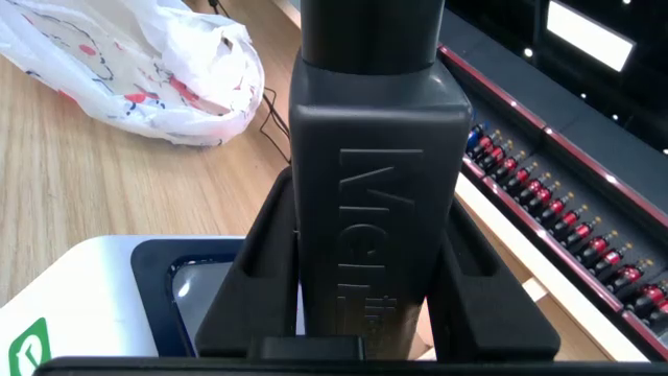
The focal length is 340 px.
<question>Estimate the distance between the camera and the spot at pixel 597,210.</question>
<answer>It's 1.72 m away.</answer>
<question>Quick one: depth of the spot at pixel 68,89?</question>
<answer>About 0.21 m from the camera.</answer>
<question>Compare the spot at pixel 190,99 with the spot at pixel 594,243: which one is closer to the camera?</question>
<answer>The spot at pixel 190,99, it seems.</answer>
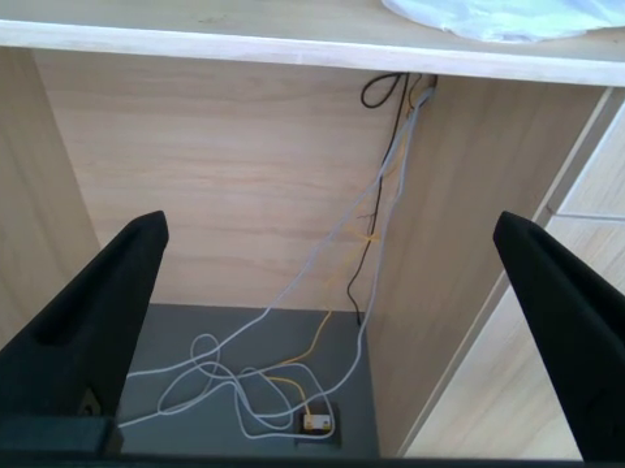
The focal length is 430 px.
<question>Estimate the distance between the camera and the spot at pixel 436,272.</question>
<answer>It's 0.72 m away.</answer>
<question>Quick one: depth of the spot at pixel 218,371?</question>
<answer>About 1.12 m from the camera.</answer>
<question>Compare the spot at pixel 417,380 with the spot at pixel 620,143: which one is closer to the camera?</question>
<answer>The spot at pixel 620,143, it seems.</answer>
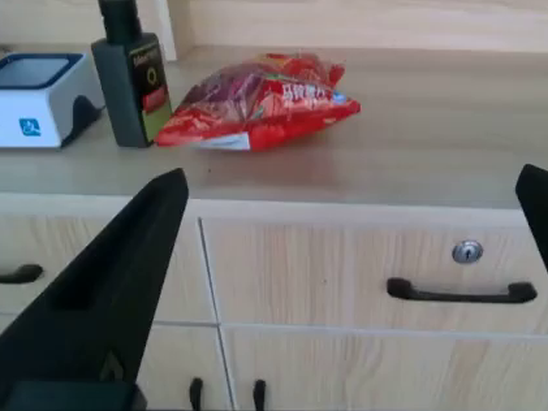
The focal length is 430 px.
<question>Estimate the distance between the camera and the spot at pixel 86,284.</question>
<answer>It's 0.09 m away.</answer>
<question>Quick one: depth of the spot at pixel 203,14?</question>
<answer>About 0.72 m from the camera.</answer>
<question>Compare the spot at pixel 191,13 with the spot at pixel 506,98: which one is closer to the camera?</question>
<answer>The spot at pixel 506,98, it seems.</answer>
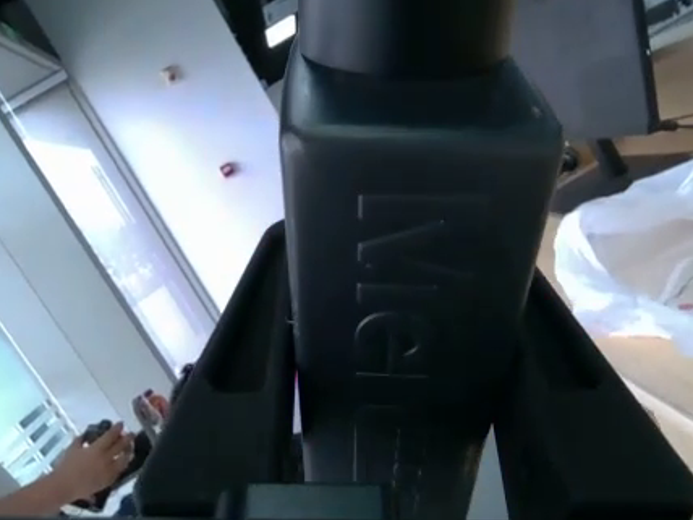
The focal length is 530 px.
<question>Estimate the distance between the camera and the spot at pixel 170,72.</question>
<answer>It's 3.31 m away.</answer>
<question>Quick one: depth of the spot at pixel 533,481?</question>
<answer>About 0.08 m from the camera.</answer>
